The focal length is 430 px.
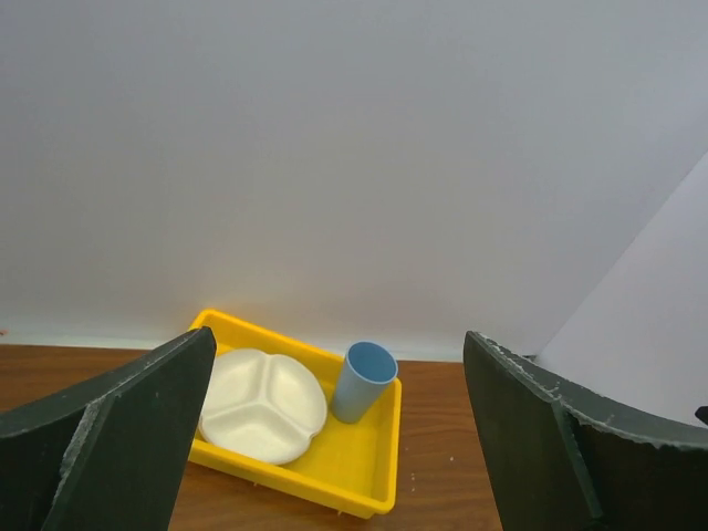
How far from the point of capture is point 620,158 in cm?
77.5

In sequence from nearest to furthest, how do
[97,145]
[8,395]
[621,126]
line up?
[97,145] < [8,395] < [621,126]

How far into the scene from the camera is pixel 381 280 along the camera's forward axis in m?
0.810

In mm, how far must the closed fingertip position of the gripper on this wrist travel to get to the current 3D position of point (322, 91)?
497

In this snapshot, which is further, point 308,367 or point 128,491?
point 308,367

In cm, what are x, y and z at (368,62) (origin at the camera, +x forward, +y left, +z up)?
(56.1, -1.0, 27.0)

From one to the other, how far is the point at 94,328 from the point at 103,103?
1.229 feet

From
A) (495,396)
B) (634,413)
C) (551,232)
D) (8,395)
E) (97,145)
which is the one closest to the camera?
(634,413)

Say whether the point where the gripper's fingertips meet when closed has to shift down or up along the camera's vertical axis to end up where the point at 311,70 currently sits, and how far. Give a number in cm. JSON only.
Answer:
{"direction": "up", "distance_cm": 27.9}

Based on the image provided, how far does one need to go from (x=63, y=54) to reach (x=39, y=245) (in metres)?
0.269

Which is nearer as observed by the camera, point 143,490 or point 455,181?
point 143,490

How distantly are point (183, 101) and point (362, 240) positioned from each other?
1.132ft

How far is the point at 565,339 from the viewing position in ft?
3.451

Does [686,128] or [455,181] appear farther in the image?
[686,128]

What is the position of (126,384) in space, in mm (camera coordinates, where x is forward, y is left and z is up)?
(93, 51, -25)

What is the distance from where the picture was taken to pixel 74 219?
0.589 m

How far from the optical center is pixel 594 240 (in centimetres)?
89.9

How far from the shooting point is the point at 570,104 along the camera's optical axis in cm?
67.8

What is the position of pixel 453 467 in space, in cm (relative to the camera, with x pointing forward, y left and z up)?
(74.0, -15.8, -34.2)

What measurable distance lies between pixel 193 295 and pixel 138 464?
0.665 metres

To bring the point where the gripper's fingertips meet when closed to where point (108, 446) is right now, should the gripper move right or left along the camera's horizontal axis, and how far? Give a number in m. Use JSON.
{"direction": "left", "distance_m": 0.042}

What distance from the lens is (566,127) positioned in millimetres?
704

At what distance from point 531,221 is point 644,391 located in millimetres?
423

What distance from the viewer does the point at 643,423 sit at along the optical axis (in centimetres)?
7.4

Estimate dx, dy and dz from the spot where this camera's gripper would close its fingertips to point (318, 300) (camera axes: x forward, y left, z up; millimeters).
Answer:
(652, 72, -33)

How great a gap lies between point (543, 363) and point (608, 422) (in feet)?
3.719

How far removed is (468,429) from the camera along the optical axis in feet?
2.695
